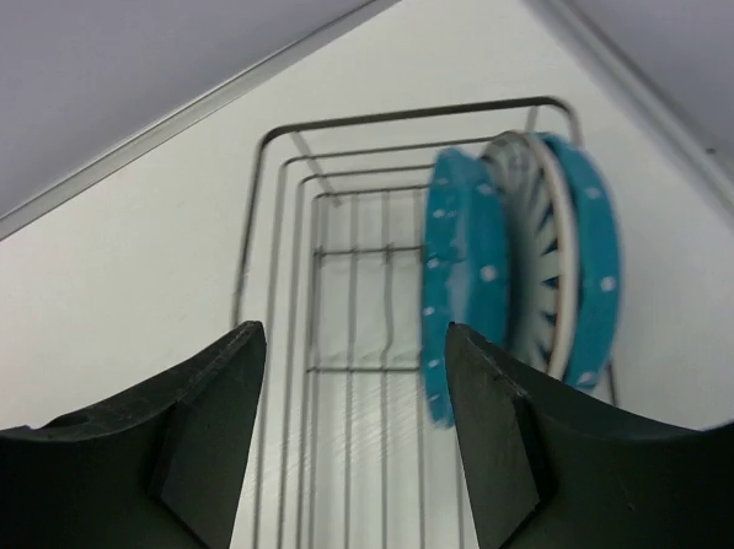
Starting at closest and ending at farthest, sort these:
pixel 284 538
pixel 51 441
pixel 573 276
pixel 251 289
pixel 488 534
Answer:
pixel 51 441 → pixel 488 534 → pixel 573 276 → pixel 284 538 → pixel 251 289

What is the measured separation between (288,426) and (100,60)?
42.4cm

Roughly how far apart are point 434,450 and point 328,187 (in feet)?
0.899

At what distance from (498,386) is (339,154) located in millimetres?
447

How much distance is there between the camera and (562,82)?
0.481 meters

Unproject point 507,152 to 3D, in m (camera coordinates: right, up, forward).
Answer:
(0.095, 0.083, 0.330)

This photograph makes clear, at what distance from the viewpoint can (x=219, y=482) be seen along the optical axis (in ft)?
0.339

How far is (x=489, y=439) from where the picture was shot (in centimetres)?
10.0

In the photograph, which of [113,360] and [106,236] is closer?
[113,360]

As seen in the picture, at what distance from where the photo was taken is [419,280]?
458 mm

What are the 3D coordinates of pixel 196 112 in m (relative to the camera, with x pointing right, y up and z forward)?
(-0.208, 0.197, 0.577)

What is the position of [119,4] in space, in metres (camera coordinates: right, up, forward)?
(-0.240, 0.263, 0.453)

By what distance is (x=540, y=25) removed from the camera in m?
0.505

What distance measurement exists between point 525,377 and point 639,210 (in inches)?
15.92

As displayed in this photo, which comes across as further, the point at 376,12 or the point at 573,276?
the point at 376,12

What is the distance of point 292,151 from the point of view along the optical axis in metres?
0.527

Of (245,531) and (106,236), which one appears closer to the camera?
(245,531)

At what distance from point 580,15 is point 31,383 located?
2.355ft

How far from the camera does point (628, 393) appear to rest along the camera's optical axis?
0.397 meters

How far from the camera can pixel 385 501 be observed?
41.0 cm

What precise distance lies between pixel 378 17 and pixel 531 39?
17.5 cm

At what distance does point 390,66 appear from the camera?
0.529 metres

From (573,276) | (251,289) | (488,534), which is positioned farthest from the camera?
(251,289)
